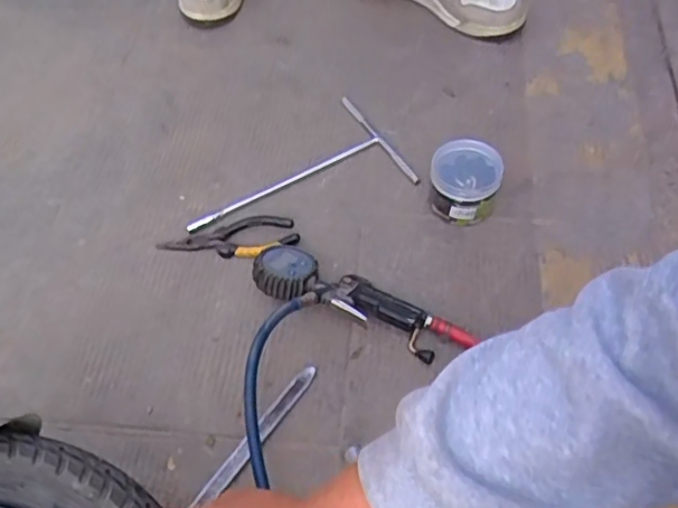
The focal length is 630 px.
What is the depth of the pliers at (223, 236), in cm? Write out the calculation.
Edge pixels: (156, 247), (299, 236)
Actual span across the line of sight ~ 17.5 cm
Apparent span = sqrt((299 - 156)**2 + (247 - 236)**2) = 143 px
Depth = focal length * actual span / apparent span = 630 * 17.5 / 143 = 77.1 cm
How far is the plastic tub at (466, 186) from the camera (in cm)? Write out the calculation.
Edge pixels: (466, 138), (466, 225)
Actual span across the line of sight ~ 10.5 cm
Apparent span = 225 - 138 = 87 px
Depth = focal length * actual span / apparent span = 630 * 10.5 / 87 = 76.0 cm
